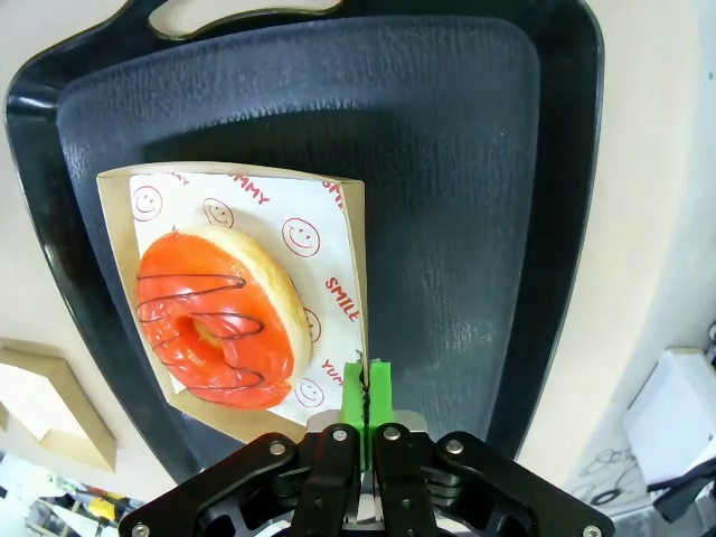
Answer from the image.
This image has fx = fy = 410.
<question>If you measured from the camera, would the paper-lined cardboard box at pixel (356, 224) or the black tray at pixel (448, 168) be closer?</question>
<answer>paper-lined cardboard box</answer>
<question>Which one is farther, camera-wise: the surface at (177, 104) or the surface at (690, 379)?</question>
<answer>surface at (690, 379)</answer>
<question>the glossy red donut at pixel (218, 319) further from lens than the surface at (703, 406)</question>
<answer>no</answer>
